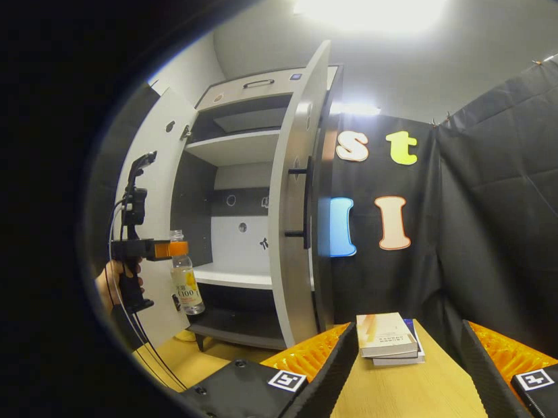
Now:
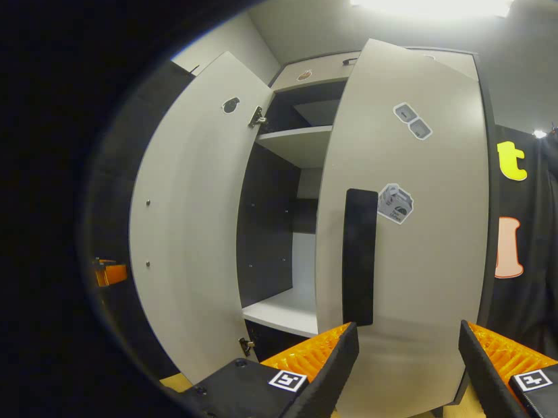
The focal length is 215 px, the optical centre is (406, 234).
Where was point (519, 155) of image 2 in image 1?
[412, 142]
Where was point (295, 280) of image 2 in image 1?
[216, 255]
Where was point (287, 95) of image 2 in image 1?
[208, 113]
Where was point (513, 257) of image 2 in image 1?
[399, 231]
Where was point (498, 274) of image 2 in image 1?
[384, 245]
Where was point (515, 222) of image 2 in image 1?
[400, 201]
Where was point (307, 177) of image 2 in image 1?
[222, 173]
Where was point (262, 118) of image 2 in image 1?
[188, 133]
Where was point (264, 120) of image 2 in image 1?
[190, 133]
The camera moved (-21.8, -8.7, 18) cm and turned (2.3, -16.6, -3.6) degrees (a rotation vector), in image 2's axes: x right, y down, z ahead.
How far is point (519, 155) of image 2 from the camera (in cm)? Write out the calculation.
Same point in image 1: (412, 142)
Lens distortion: too large to triangulate
Estimated depth ≈ 104.9 cm
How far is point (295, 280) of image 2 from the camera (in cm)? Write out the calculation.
Same point in image 1: (216, 255)
Lens distortion: too large to triangulate
Estimated depth ≈ 66.0 cm
